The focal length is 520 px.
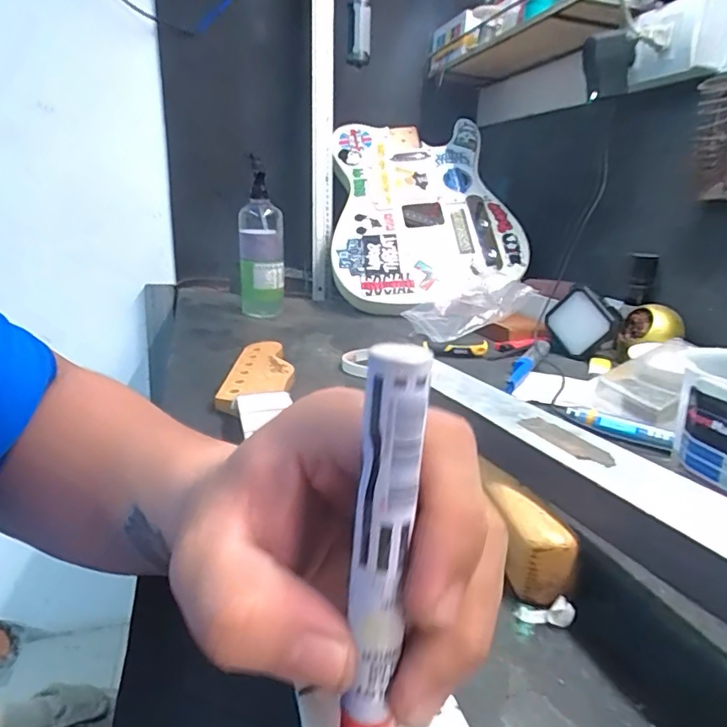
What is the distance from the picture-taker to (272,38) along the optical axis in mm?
961

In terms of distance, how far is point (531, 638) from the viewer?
243 mm

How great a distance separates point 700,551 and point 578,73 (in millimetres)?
703

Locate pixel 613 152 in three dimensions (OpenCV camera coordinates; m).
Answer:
(0.413, -0.349, 0.859)

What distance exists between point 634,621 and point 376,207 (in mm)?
765

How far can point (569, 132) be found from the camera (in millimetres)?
902

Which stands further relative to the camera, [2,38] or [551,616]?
[2,38]

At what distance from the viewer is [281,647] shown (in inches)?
4.99

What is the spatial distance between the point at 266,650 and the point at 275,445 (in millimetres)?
56

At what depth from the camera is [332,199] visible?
0.948m

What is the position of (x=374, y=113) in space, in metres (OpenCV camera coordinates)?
(0.024, -0.533, 1.108)

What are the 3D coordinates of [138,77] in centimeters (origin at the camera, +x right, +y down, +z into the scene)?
(-37.8, -48.2, 87.6)

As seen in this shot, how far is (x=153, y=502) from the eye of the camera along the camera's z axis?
23.5 centimetres

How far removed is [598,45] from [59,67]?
31.30 inches

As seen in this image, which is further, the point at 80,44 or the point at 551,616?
the point at 80,44

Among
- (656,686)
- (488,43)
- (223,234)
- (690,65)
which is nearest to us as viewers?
(656,686)

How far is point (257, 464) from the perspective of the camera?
161 millimetres

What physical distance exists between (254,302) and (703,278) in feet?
1.995

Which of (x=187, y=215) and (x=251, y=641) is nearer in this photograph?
(x=251, y=641)

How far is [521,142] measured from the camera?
40.75 inches

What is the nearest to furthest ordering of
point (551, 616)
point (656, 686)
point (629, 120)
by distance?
point (656, 686) < point (551, 616) < point (629, 120)

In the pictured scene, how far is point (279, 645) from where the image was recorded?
0.415ft

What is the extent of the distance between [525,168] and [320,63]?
0.474 m
